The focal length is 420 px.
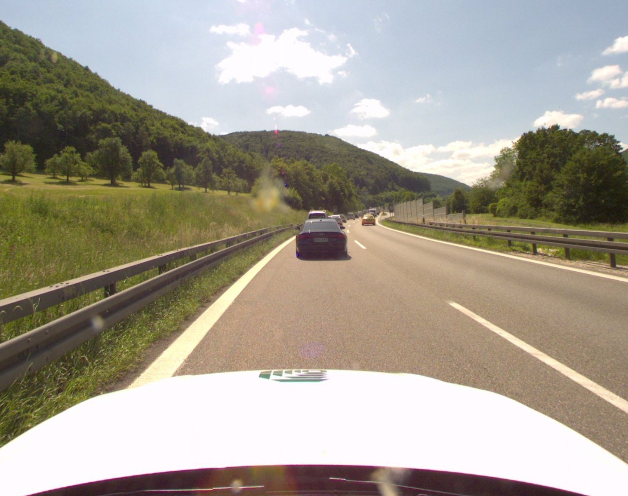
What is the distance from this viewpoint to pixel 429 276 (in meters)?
10.6

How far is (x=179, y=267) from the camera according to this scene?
7.75 meters

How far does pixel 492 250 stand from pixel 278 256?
28.3 feet

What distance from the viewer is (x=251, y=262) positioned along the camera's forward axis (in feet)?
42.9

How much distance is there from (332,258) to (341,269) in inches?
117

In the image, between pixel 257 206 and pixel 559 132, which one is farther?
pixel 559 132

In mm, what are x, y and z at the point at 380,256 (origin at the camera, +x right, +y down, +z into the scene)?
(2358, 286, 15412)

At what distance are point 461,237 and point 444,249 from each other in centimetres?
446

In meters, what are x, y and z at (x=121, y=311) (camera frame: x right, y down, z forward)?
(-2.19, 0.71, 4.65)

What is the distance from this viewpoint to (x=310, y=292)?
28.1ft

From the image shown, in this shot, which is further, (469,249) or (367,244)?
(367,244)

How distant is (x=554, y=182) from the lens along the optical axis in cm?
5850

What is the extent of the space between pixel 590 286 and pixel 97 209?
1737cm

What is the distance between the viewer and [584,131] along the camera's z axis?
72514mm

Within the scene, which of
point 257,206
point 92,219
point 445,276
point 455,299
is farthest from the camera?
point 257,206

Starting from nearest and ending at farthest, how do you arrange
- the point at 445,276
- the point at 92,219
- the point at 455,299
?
the point at 455,299 < the point at 445,276 < the point at 92,219

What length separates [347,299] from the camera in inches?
304

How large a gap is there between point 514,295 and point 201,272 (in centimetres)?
576

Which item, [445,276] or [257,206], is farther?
[257,206]

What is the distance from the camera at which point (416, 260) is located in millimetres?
14071

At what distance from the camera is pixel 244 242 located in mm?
14291

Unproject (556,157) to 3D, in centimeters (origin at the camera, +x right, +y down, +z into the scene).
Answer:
(3874, -1453, 6878)

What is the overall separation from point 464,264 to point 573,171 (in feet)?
170
